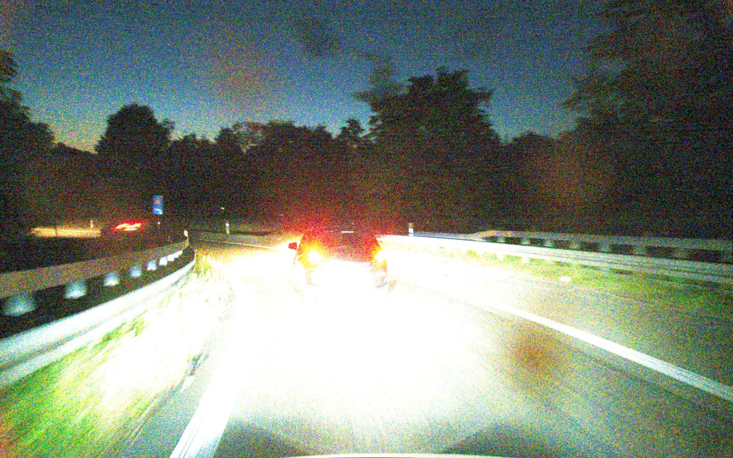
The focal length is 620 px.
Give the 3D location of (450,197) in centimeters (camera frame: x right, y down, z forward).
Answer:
(397, -136, 3137)

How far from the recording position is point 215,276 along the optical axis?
14.2 m

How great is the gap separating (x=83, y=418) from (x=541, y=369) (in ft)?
15.8

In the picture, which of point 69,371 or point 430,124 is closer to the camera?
point 69,371

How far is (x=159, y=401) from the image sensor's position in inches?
222

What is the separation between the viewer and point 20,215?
11339mm

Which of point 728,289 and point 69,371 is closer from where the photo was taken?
point 69,371

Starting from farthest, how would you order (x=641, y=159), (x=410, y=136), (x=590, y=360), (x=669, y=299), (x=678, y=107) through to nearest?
(x=410, y=136), (x=641, y=159), (x=678, y=107), (x=669, y=299), (x=590, y=360)

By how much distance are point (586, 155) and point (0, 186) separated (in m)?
52.4

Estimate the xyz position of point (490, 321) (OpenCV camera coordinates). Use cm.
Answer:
(198, 154, 1034)

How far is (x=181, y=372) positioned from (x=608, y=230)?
166 ft

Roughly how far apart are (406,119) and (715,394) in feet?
87.4

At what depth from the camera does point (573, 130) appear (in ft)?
210

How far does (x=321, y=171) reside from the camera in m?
45.5

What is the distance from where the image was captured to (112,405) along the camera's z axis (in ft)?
15.6

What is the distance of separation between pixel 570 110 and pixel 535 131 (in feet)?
178

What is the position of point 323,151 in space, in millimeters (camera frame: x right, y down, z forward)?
(-3626, -5220, 45653)

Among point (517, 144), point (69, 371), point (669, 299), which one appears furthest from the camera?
point (517, 144)

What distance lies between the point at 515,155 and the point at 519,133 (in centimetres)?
1099

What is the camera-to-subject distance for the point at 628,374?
6.84m

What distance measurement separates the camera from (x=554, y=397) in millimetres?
5998

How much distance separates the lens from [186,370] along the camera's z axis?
22.0ft

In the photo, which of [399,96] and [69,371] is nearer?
[69,371]
